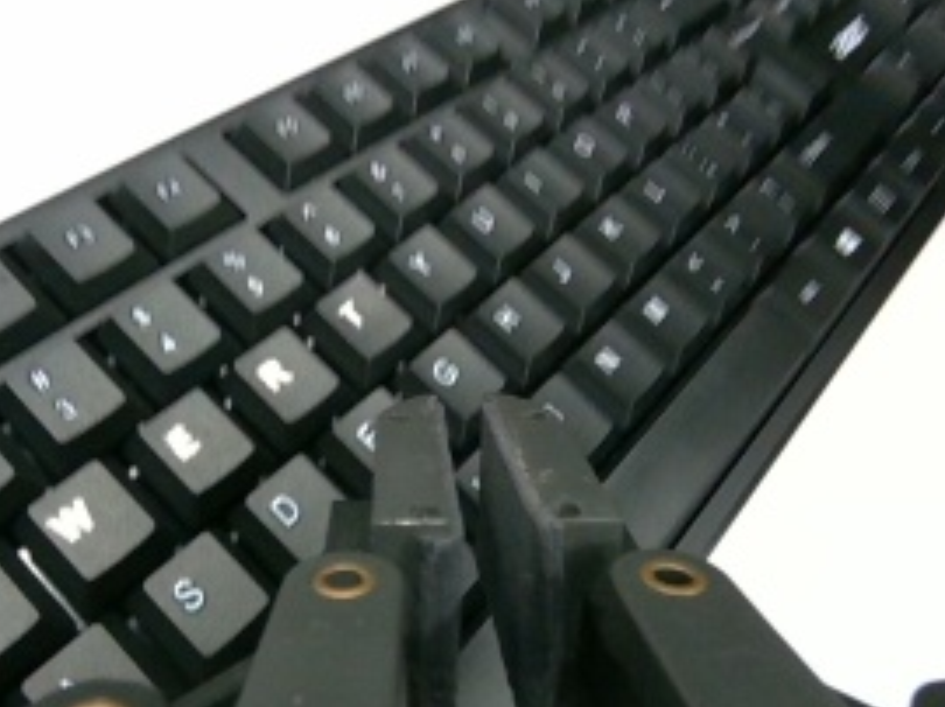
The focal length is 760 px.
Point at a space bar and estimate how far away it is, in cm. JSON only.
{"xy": [670, 470], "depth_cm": 14.0}
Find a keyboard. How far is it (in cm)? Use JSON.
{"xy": [586, 204], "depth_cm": 16.9}
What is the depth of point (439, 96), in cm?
17.2
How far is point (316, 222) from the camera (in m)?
0.14
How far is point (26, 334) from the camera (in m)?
0.12
